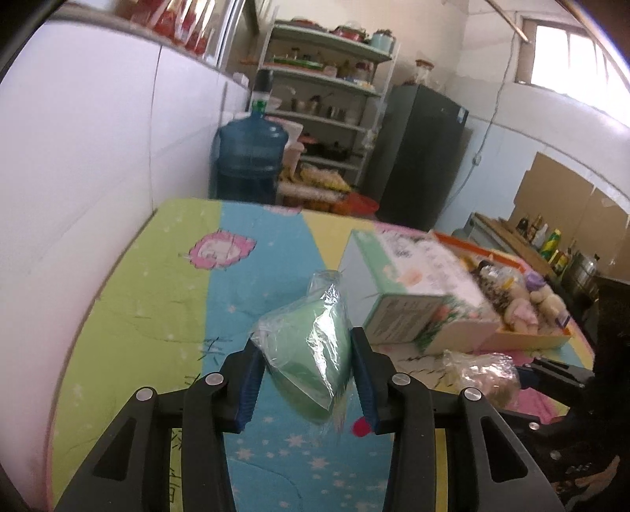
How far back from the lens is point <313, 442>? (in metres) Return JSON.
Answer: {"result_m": 0.130}
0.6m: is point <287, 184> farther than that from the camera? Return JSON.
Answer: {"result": true}
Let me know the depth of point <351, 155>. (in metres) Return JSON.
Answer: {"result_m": 1.920}
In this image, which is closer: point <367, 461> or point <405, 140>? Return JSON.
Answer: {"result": "point <367, 461>"}
